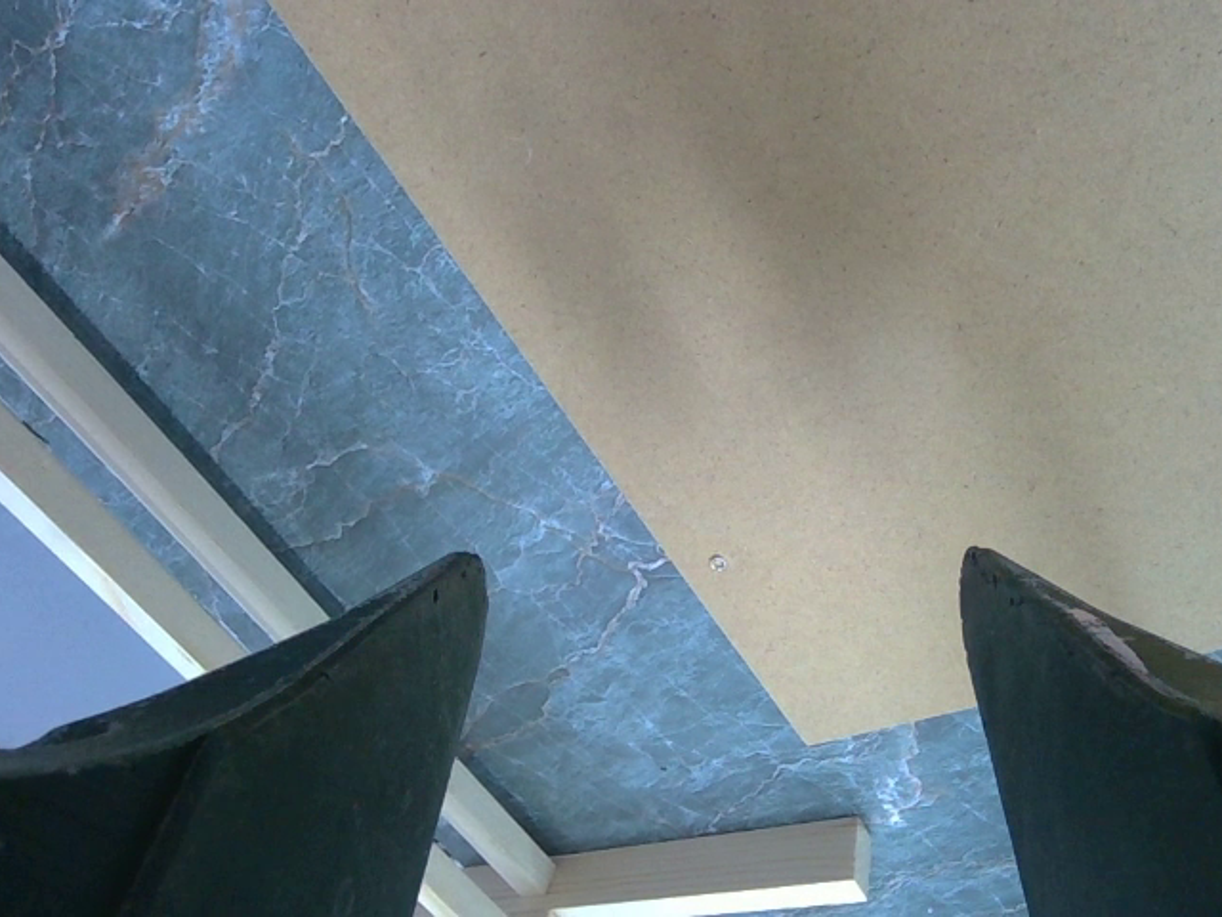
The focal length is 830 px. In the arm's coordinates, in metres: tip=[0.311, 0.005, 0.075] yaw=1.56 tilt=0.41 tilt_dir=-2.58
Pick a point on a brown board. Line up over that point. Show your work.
Brown board: pixel (1028, 277)
Spot straight below the gripper: (780, 406)
Error right in the image ≈ 0.053 m
Error up in the image ≈ 0.036 m
Image right, in the arm's axes = (cos(yaw), sin(yaw)) = (cos(1.56), sin(1.56)) = (0.011, 1.000)
Image up, in the arm's axes = (-sin(yaw), cos(yaw)) = (-1.000, 0.011)
Move = error right × image right + error up × image up = 0.053 × (0.011, 1.000) + 0.036 × (-1.000, 0.011) = (-0.035, 0.053) m
Goal = tip + move = (0.311, 0.005) + (-0.035, 0.053) = (0.276, 0.058) m
Distance to move = √((-0.035)² + 0.053²) = 0.064 m
Already lined up (within 0.02 m)? 0.064 ≥ 0.02, so no
